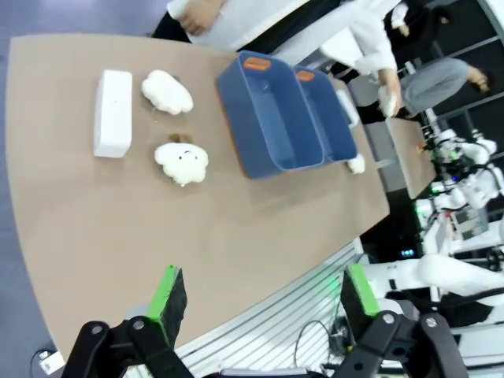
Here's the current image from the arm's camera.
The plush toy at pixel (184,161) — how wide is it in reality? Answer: 3.6 inches
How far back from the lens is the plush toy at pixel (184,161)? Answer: 18.6 inches
